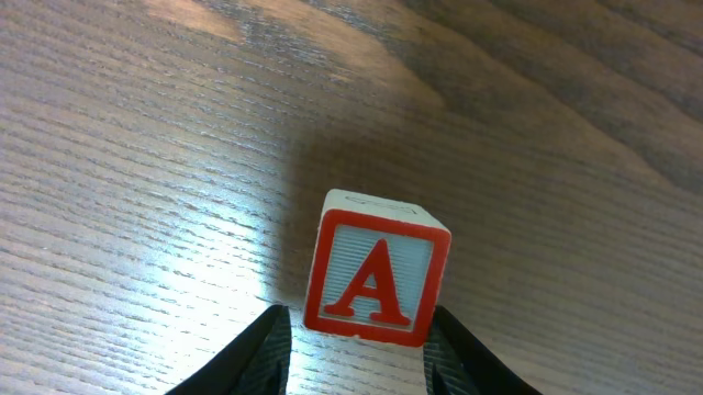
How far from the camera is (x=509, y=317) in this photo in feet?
0.385

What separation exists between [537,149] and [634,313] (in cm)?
6.7

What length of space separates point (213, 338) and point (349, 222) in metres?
0.069

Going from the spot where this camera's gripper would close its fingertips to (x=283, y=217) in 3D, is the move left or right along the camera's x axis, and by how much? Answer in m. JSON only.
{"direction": "left", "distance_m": 0.021}

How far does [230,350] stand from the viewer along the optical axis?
68 mm

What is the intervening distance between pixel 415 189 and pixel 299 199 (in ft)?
0.116

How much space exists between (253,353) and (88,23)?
0.099 meters

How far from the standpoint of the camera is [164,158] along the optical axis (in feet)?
0.341

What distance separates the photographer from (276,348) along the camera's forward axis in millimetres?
81

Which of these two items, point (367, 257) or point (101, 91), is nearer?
point (367, 257)

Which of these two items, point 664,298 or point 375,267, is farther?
point 664,298

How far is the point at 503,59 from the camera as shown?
0.341ft

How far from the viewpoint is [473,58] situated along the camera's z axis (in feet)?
0.339

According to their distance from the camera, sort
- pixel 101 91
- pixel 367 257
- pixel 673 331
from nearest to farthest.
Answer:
1. pixel 367 257
2. pixel 101 91
3. pixel 673 331

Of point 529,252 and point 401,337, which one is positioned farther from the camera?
point 529,252

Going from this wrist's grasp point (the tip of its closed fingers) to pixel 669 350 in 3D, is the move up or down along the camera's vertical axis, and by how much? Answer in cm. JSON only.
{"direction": "down", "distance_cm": 1.9}

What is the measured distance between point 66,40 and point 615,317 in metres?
0.189

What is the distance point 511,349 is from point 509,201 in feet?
0.167

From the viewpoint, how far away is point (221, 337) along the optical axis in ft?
0.373

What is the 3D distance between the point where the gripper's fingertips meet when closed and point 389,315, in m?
0.017

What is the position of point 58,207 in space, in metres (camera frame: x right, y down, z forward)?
(-0.088, 0.003, 0.105)

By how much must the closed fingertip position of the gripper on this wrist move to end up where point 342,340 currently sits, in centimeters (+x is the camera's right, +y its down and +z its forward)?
(-0.3, 1.3, 2.1)

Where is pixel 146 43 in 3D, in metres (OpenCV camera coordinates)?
(-0.058, -0.043, 0.099)

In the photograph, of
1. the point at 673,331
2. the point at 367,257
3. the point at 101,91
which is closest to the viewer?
the point at 367,257

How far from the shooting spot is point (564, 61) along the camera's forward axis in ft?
0.343

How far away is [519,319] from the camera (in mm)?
118

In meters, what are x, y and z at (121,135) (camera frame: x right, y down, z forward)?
(-0.068, -0.018, 0.102)
